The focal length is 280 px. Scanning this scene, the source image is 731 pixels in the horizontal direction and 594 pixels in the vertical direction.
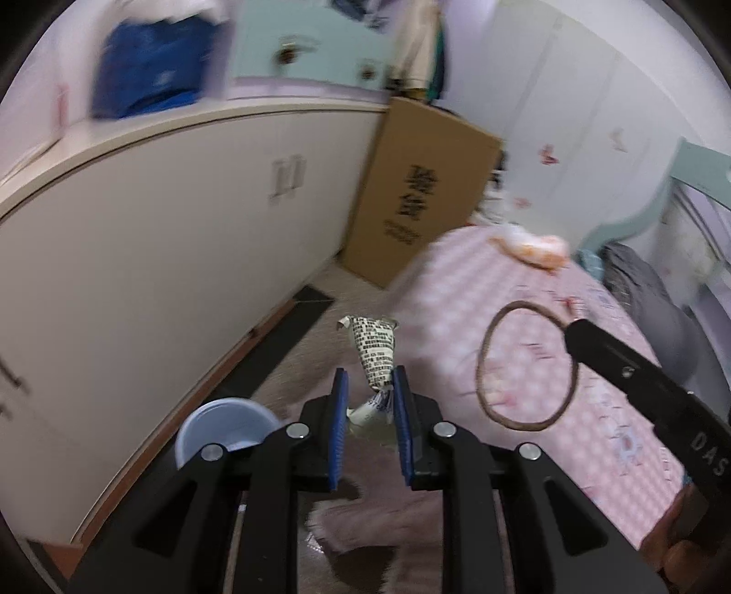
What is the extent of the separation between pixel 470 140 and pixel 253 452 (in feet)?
3.38

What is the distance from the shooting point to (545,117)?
1061 mm

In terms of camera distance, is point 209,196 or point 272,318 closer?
point 209,196

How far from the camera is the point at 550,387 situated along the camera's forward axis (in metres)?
0.20

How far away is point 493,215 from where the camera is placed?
53.40 inches

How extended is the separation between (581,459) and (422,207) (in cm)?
100.7

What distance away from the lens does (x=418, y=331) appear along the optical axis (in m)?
0.21

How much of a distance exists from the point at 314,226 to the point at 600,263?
1570 millimetres

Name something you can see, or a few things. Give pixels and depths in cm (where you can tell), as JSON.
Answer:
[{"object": "printed wrapper", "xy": [376, 354], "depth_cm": 13.0}, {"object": "orange-and-white bag", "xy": [532, 245], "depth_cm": 33.9}, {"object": "pale blue bin", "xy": [224, 423], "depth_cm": 58.3}, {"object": "brown loop band", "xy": [526, 366]}]

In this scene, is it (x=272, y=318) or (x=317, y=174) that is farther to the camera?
(x=272, y=318)

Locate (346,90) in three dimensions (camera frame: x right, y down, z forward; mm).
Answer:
(-73, -718, 737)

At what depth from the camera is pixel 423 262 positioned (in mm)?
287

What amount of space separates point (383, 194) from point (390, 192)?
0.04 meters

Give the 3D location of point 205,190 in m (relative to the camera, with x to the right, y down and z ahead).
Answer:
(-0.300, -0.212, 0.426)

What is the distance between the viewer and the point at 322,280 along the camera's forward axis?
1.25 m

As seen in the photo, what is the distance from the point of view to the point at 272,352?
93.8cm

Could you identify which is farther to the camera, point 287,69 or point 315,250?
point 315,250

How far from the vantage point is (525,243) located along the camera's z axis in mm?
339
